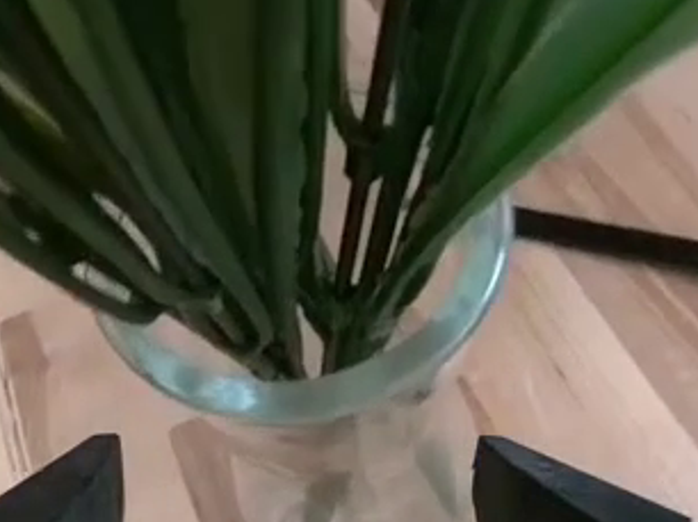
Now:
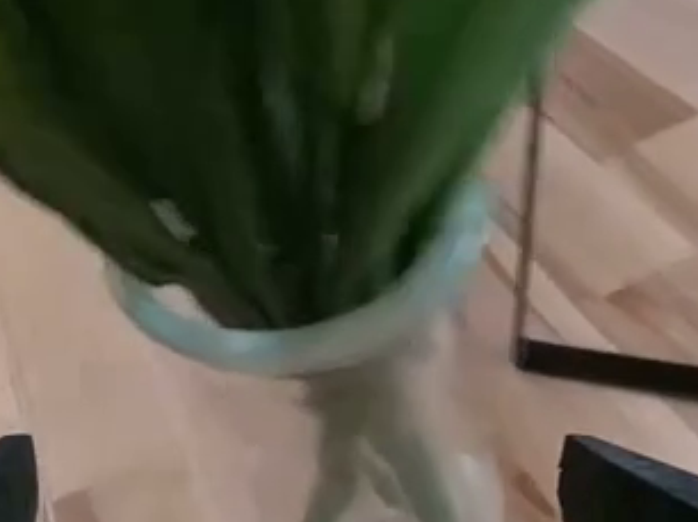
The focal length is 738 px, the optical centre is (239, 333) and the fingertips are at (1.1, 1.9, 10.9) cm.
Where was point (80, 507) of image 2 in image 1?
[22, 326]
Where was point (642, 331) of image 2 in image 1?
[546, 188]
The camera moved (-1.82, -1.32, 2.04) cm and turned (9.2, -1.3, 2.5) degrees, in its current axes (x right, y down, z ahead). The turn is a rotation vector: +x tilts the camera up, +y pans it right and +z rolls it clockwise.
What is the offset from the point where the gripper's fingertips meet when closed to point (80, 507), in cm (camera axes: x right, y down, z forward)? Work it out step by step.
Match in image 1: (22, 326)
Lens distortion: small
With the camera's turn undone = (22, 326) rotated by (-9.2, 1.3, -2.5) degrees = (40, 454)
Disparity in y = 454 - 507 = -53 px
Pixels from centre = 454 - 333 = 121 px
Depth = (focal length * move down - pixels from centre * move ahead) / disparity = (738 * (-1.32) - 121 * 2.04) / (-53) = (-974.16 - 246.84) / (-53) = -1221 / (-53) = 23.0 cm
Right of the camera = (x - centre x) * depth / focal length = (80 - 239) * 23.0 / 738 = -5.0 cm
Down from the camera = (y - centre y) * depth / focal length = (507 - 333) * 23.0 / 738 = 5.4 cm
From the fingertips = (right, down, depth) - fingertips = (-5.0, 5.4, 23.0) - (1.1, 1.9, 10.9) = (-6.1, 3.5, 12.1) cm
Would closing now pinch that exact spot? no
